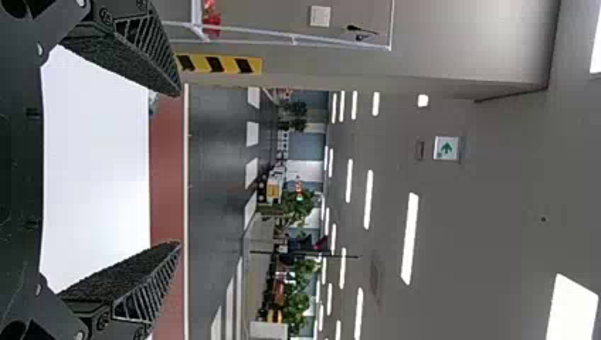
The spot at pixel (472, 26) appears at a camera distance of 1959 millimeters.
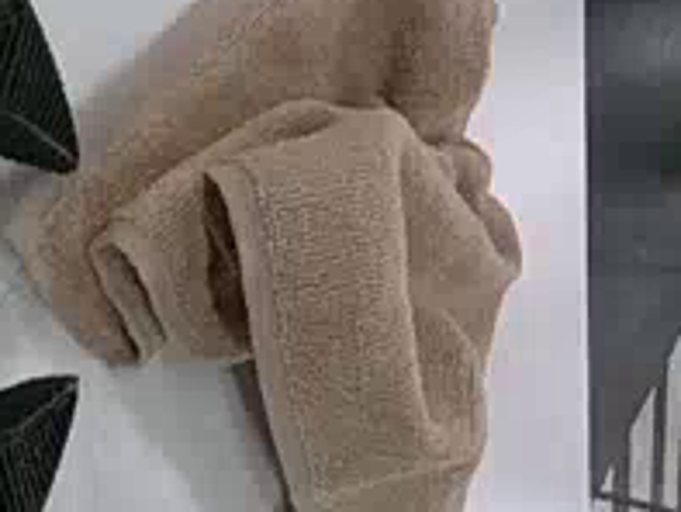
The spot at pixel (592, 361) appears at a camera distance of 3682 millimeters.
